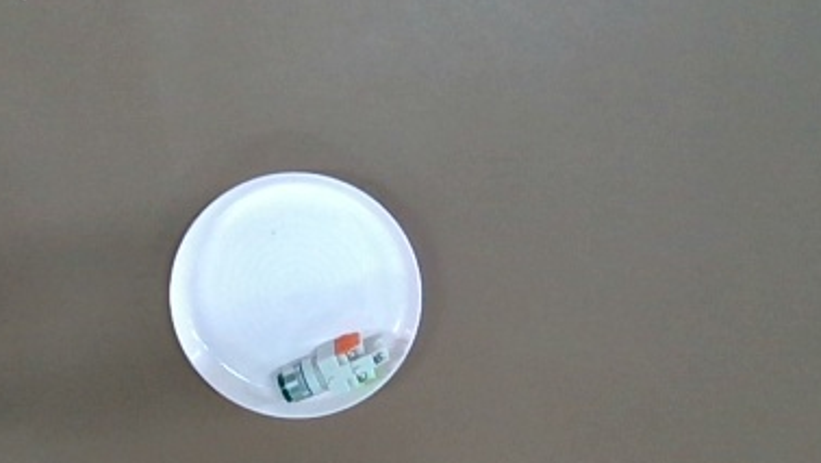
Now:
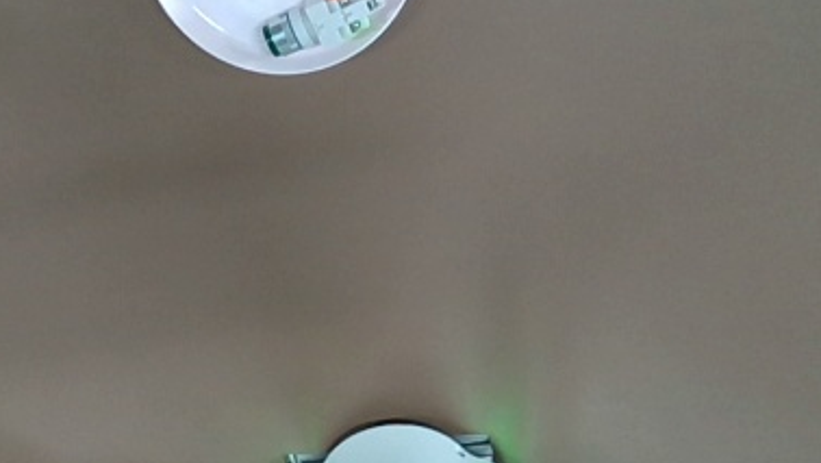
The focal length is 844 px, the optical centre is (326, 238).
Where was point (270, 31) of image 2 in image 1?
[284, 379]
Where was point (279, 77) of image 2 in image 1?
[291, 420]
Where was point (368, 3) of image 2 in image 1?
[374, 357]
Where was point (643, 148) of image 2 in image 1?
out of view
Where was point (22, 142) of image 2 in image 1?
out of view
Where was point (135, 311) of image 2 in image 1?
out of view
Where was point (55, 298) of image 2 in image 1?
out of view
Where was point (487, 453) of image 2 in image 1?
out of view
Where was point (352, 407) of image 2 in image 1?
out of view
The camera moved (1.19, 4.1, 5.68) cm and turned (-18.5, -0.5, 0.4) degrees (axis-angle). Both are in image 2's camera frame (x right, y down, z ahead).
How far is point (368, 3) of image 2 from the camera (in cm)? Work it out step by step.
In image 1: (374, 357)
Lens distortion: small
Without the rotation = (374, 357) rotated by (18.5, 0.5, -0.4) degrees = (382, 82)
Disparity in y = 82 - 3 = 79 px
Pixels from centre = 82 - 238 = -156 px
Depth = (focal length * move down - pixels from centre * move ahead) / disparity = (844 * 4.1 - (-156) * 5.68) / 79 = (3460.4 - (-886.08)) / 79 = 4346.48 / 79 = 55.0 cm
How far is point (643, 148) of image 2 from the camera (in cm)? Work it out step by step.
In image 1: out of view, so can't triangulate
Estimated depth: about 62.3 cm
